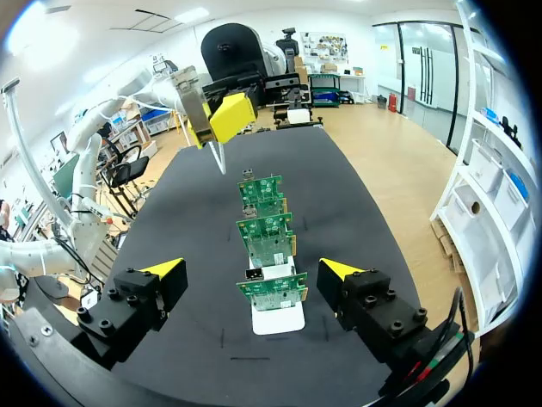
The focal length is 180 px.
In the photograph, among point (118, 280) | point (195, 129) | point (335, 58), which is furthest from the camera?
point (335, 58)

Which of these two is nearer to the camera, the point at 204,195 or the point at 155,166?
the point at 204,195

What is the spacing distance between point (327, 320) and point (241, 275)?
170 millimetres

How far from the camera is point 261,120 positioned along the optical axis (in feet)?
9.008

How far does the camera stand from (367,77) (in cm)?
313.2

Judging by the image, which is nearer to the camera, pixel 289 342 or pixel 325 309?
pixel 289 342

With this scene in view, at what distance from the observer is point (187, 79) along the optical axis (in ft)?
0.273

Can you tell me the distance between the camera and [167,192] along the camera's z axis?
1.744 ft

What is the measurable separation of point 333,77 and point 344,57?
71.1cm

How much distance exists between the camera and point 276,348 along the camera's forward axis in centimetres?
20.7

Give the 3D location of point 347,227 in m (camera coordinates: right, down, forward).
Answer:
(0.158, 0.050, 0.352)

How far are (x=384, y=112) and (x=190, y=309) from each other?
13.996ft

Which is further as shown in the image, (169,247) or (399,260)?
(169,247)

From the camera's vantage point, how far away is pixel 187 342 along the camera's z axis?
0.214 meters

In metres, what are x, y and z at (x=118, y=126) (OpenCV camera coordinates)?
(-2.670, -1.349, 2.144)

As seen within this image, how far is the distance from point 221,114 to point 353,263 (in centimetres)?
30.9

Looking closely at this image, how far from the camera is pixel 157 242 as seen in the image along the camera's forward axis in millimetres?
385

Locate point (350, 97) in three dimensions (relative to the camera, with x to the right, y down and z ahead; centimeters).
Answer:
(182.4, -234.5, 329.9)

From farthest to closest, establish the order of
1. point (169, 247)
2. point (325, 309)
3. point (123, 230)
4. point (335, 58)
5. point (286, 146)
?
point (335, 58) → point (123, 230) → point (286, 146) → point (169, 247) → point (325, 309)

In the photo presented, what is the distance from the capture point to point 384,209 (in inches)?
50.04

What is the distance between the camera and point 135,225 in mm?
437

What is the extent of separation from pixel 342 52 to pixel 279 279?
4.698 m

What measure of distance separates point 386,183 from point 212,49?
1.770 meters
